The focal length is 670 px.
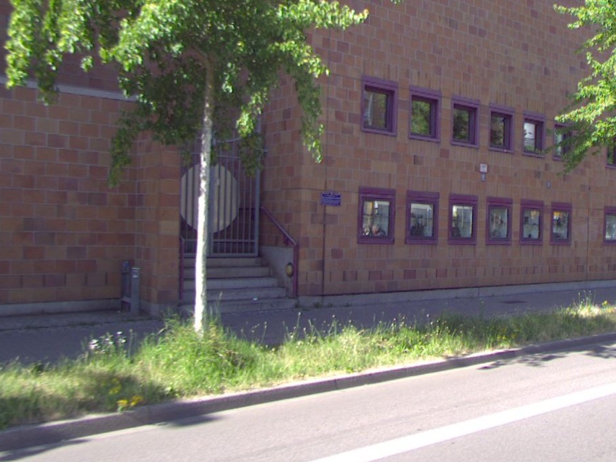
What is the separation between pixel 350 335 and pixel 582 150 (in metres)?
8.32

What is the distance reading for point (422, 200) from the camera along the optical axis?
43.2ft

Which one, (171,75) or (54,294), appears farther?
(54,294)

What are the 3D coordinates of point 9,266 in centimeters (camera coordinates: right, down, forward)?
(-421, 50, 995)

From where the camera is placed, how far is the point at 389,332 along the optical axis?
8939mm

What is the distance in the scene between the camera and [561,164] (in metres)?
15.8

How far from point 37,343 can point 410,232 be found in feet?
23.8

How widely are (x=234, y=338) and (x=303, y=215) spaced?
444cm

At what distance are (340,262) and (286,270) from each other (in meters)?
0.99

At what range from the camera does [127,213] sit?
10.9 m

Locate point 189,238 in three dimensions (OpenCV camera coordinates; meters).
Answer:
(-2.01, 0.13, 11.69)

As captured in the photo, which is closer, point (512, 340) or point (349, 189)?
point (512, 340)

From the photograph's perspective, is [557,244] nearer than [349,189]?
No

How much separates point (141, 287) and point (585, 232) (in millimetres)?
11191

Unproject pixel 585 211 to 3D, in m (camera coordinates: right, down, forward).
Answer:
(7.07, -0.49, 16.36)

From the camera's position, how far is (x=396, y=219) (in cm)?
1276

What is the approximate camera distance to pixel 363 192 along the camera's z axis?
40.4 feet

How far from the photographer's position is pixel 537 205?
50.0 ft

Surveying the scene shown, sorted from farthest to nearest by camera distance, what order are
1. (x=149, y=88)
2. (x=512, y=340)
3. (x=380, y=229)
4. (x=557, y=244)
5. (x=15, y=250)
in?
(x=557, y=244) > (x=380, y=229) > (x=15, y=250) > (x=512, y=340) > (x=149, y=88)

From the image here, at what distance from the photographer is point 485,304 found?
12453 mm

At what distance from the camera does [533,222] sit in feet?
51.2

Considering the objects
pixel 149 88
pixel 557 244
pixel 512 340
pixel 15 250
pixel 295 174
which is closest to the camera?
pixel 149 88

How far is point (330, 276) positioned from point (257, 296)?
1.42 meters
